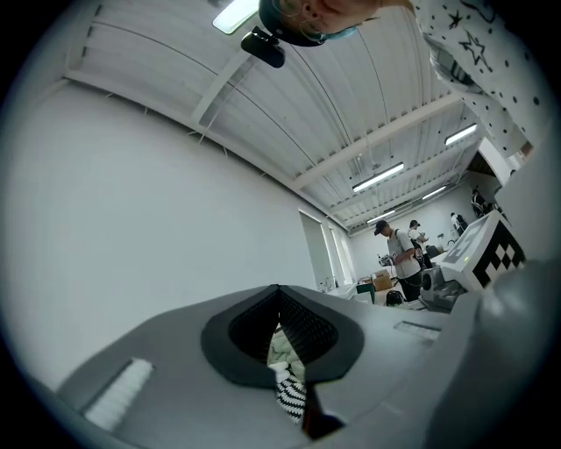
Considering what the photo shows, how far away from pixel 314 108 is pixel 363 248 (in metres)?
5.026

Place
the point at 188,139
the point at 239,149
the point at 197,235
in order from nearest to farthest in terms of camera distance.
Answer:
the point at 197,235
the point at 188,139
the point at 239,149

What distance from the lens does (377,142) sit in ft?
5.213

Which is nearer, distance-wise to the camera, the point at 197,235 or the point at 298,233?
the point at 197,235

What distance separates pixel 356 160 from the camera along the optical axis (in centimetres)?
221.2

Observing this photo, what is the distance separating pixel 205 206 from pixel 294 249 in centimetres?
134.4

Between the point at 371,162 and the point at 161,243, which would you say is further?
the point at 371,162

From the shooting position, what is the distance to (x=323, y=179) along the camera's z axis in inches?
102.34

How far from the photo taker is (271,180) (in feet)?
7.408

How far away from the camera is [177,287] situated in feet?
2.162

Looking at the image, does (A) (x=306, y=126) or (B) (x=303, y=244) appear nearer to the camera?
(A) (x=306, y=126)

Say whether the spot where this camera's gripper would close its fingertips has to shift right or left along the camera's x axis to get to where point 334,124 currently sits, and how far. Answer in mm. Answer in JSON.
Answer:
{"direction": "right", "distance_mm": 734}

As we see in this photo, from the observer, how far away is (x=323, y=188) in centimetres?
290.8

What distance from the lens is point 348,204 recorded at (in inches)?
139.67

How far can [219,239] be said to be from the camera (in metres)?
1.059

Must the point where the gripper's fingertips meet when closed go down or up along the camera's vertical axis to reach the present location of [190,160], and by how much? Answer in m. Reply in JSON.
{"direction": "up", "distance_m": 0.672}

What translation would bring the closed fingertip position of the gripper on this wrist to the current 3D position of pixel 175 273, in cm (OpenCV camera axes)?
(-68.4, 27.3, 57.7)

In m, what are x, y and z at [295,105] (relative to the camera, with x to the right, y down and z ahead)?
(0.175, -1.378, 1.250)

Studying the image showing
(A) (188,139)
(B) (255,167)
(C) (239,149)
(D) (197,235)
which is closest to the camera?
(D) (197,235)

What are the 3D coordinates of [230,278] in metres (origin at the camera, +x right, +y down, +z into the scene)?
(-0.405, 0.454, 0.987)

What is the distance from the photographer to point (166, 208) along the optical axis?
78.9cm

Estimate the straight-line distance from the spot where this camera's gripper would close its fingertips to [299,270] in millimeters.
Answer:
1803

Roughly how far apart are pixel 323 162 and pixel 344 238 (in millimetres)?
3416

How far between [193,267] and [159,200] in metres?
0.552

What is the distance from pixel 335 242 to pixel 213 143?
3998 mm

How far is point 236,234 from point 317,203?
2.461m

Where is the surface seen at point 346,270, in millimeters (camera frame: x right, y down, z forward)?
(2074, 1520, 3789)
